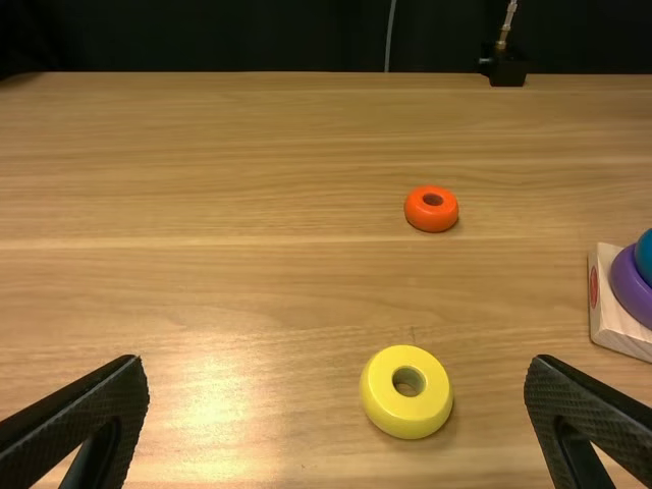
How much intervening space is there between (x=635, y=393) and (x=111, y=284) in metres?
0.333

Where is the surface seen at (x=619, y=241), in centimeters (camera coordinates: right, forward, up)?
(23.2, 31.6, 0.0)

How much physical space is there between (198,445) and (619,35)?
2.432ft

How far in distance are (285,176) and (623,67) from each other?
58.4 centimetres

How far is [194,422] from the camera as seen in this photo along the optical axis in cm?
20.8

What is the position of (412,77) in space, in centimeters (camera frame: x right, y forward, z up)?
(11.7, 56.1, 23.3)

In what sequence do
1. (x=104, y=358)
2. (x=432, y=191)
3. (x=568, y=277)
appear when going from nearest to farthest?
(x=104, y=358), (x=568, y=277), (x=432, y=191)

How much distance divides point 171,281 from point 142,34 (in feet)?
1.490

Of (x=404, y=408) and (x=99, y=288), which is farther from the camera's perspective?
(x=99, y=288)

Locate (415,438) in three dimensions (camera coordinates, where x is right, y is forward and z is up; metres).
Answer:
(0.042, 0.195, -0.097)

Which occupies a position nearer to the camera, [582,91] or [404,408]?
[404,408]

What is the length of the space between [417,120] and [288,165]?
0.173 metres

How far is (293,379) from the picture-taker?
0.742 ft

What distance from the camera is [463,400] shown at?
21.8 cm

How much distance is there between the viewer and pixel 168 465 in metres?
0.192

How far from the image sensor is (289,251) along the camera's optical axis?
30.2cm

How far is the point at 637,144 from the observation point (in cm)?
43.2

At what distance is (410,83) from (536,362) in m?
0.530

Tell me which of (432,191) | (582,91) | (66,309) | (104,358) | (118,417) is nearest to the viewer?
(118,417)

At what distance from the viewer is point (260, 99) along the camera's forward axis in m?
0.498

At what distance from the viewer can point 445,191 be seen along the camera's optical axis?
329 mm

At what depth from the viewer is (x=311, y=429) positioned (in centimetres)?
20.6

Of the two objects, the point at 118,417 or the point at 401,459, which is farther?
the point at 401,459
